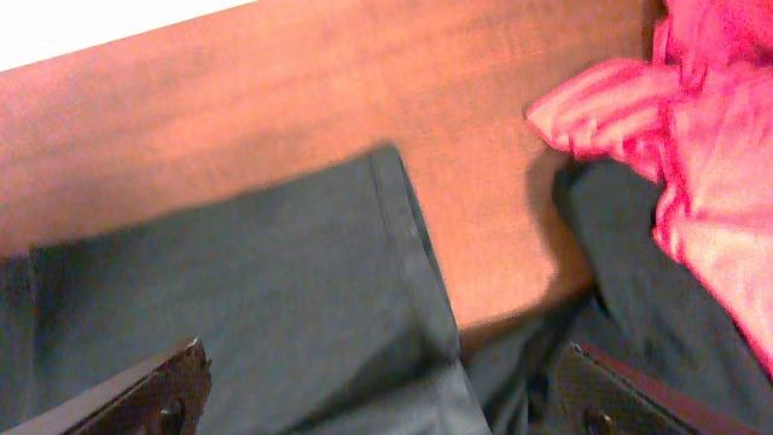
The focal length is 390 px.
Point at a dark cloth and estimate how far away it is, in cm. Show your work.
Pixel: (288, 272)
Edges: (33, 289), (443, 291)
Apparent size = √((443 - 33)² + (291 - 289)²) = 410 px
True size ≈ 35.2 cm
Distance from the camera = focal length × true size / apparent size = 390 × 35.2 / 410 = 33.5 cm
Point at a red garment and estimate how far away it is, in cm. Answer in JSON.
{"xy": [672, 114], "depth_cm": 29.1}
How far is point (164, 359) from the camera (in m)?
0.078
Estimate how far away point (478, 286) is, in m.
0.303
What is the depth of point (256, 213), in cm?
33.6
